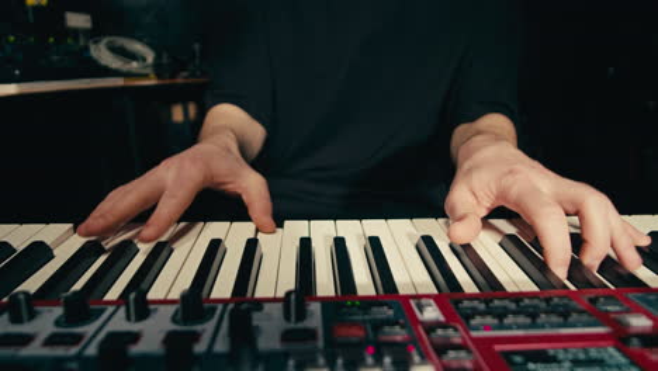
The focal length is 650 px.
Between the spot at (290, 318) and the white key at (532, 236), the one more in the foreground is the spot at (290, 318).
Between the black key at (575, 271) and the spot at (425, 309), the more distant from the lens is the black key at (575, 271).
The estimated depth of the spot at (224, 172) from the camera is five hundred fifty-five millimetres.
Taking depth into account, the black key at (575, 271) and the white key at (532, 236) are sixty-six millimetres apart.
The spot at (180, 173) appears at a camera distance of five hundred nineteen millimetres.
